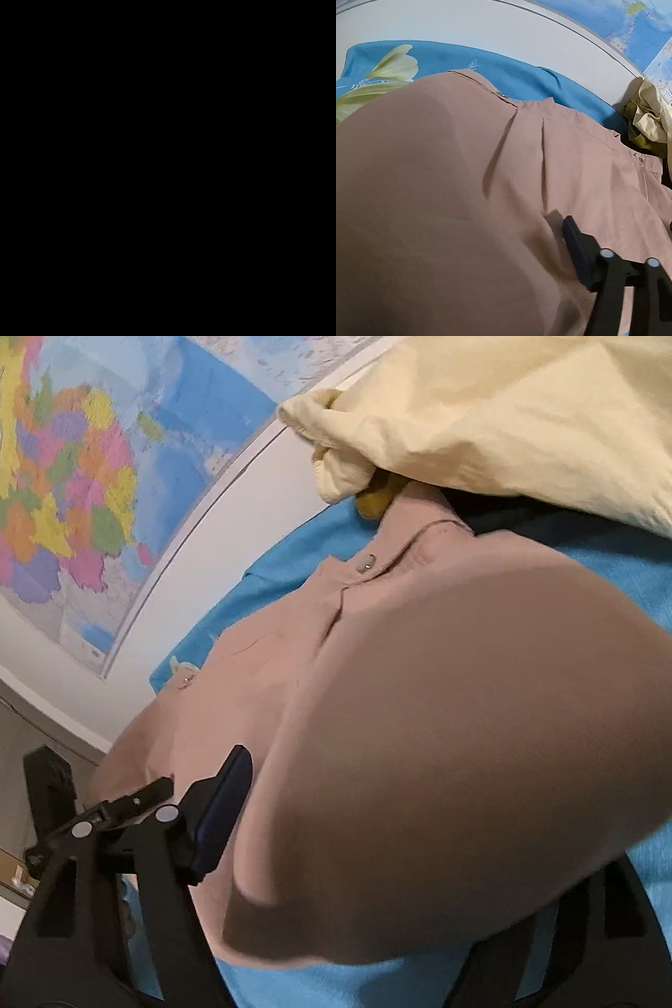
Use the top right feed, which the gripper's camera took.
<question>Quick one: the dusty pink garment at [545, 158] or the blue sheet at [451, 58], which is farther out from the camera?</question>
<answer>The blue sheet, it's more distant.</answer>
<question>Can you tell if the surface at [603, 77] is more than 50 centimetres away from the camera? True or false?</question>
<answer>false</answer>
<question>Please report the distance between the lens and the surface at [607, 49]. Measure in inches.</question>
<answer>I'd say 8.2 inches.</answer>
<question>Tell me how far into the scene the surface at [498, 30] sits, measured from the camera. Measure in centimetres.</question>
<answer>Depth: 21.0 centimetres.</answer>
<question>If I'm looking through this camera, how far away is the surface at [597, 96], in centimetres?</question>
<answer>Close to 29.0 centimetres.</answer>
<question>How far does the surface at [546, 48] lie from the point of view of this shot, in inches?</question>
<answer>That's 9.1 inches.</answer>
